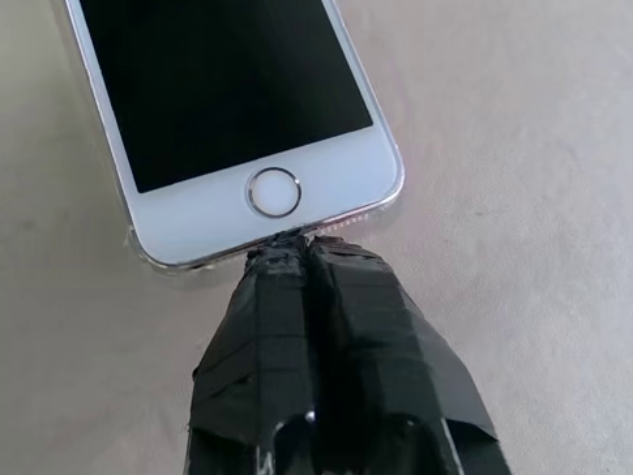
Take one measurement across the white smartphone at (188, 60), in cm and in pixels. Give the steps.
Actual span: about 5.9 cm
Endpoints: (93, 91), (338, 12)
Span in pixels = sqrt((338 - 93)^2 + (91 - 12)^2) = 257 px
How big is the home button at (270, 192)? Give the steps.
Actual span: about 1.1 cm
Endpoints: (248, 192), (300, 192)
Span in pixels = 300 - 248 = 52 px
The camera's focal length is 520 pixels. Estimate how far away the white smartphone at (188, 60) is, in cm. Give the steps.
Depth = focal length * actual span / span in pixels = 520 * 5.9 / 257 = 11.9 cm
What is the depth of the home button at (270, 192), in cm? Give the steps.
Depth = focal length * actual span / span in pixels = 520 * 1.1 / 52 = 11.0 cm
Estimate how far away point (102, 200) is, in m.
0.108
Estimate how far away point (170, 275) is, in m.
0.106
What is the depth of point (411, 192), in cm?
11.6
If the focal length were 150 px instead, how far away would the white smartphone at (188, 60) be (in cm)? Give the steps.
Depth = focal length * actual span / span in pixels = 150 * 5.9 / 257 = 3.4 cm
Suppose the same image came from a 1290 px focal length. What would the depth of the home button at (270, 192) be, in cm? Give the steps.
Depth = focal length * actual span / span in pixels = 1290 * 1.1 / 52 = 27.3 cm
